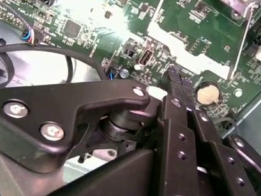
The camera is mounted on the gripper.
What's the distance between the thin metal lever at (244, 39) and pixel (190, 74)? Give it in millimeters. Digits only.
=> 50
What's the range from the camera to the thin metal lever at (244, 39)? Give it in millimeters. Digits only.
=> 189
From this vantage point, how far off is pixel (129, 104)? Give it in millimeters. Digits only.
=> 104
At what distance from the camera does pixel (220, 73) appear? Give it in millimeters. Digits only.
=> 209
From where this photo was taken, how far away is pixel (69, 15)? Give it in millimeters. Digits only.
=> 195
